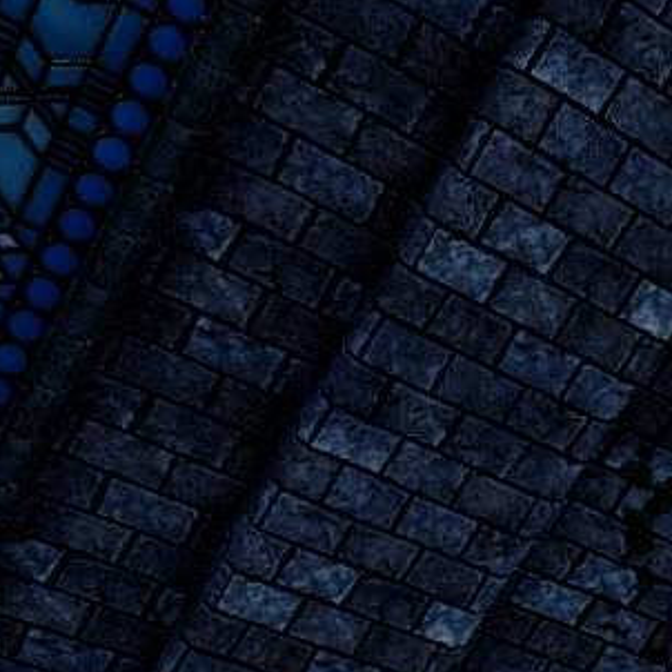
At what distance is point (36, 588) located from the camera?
3.25m

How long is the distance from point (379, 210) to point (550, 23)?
0.90 metres

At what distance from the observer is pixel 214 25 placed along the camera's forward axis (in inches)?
84.1

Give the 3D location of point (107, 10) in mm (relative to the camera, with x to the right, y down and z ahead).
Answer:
(-855, -1261, 2762)

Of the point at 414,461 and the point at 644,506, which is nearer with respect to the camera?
the point at 414,461

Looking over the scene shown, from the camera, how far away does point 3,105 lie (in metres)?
2.92

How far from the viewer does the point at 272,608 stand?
2.93m

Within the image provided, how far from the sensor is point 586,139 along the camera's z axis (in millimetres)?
2189

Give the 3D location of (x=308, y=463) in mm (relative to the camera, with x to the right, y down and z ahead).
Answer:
(-72, 434, 2686)

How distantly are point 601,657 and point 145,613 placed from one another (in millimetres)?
2042

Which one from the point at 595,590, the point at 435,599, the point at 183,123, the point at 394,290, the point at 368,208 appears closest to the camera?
the point at 183,123

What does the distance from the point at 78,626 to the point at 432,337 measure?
6.39 feet

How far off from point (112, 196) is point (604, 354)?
2.05m

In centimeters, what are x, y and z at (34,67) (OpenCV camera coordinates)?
(-113, -105, 286)

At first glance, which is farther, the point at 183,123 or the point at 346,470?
the point at 346,470

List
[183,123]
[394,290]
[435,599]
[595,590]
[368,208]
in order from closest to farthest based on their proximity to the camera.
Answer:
[183,123] < [394,290] < [368,208] < [435,599] < [595,590]

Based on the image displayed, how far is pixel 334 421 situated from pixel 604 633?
1.81 m

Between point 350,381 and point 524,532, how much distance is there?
0.94 metres

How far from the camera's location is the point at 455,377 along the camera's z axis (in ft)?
8.34

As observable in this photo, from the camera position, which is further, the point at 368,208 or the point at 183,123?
the point at 368,208

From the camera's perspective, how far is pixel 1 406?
11.3 feet

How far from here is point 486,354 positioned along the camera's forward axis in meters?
2.51

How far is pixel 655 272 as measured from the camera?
7.77 feet
